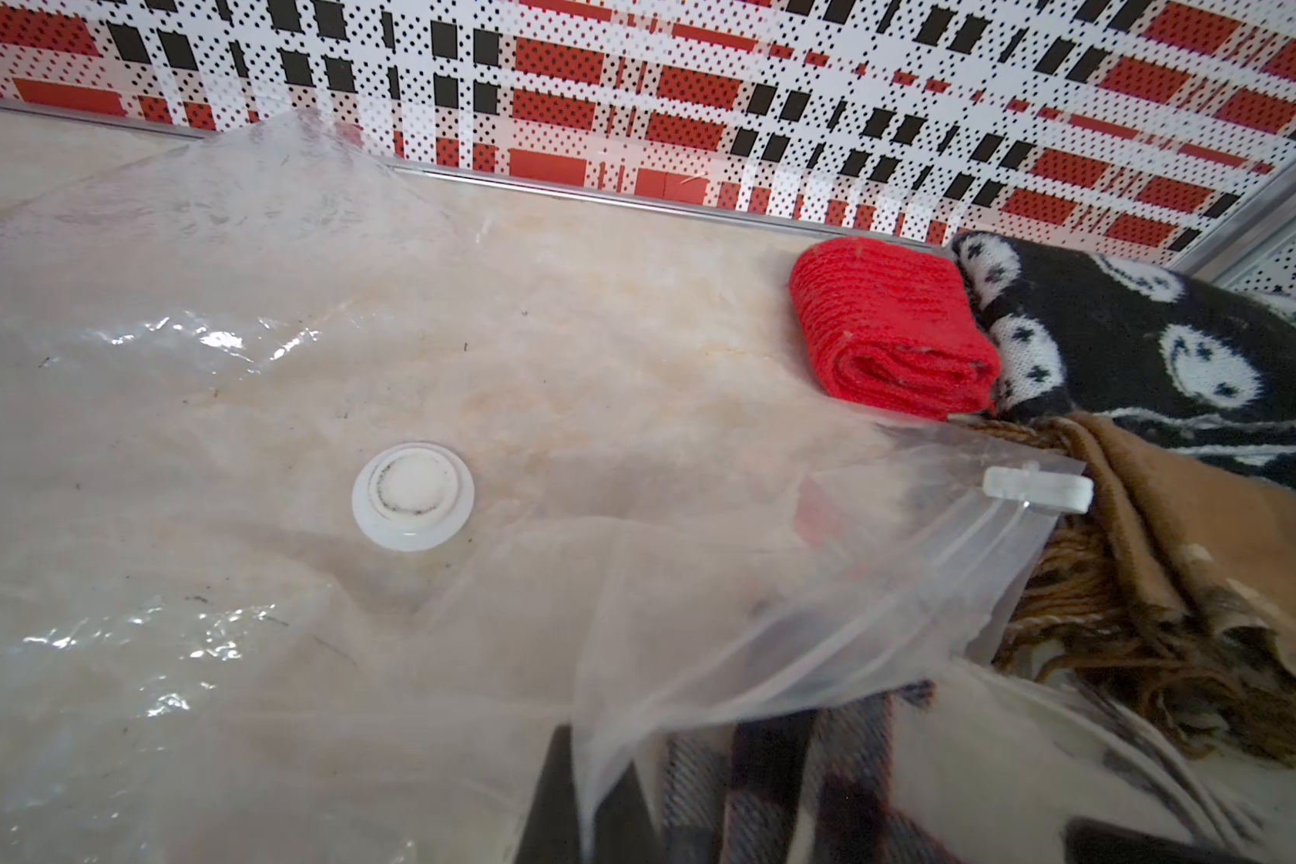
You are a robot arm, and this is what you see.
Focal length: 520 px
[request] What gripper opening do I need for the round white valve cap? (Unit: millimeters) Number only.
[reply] 56
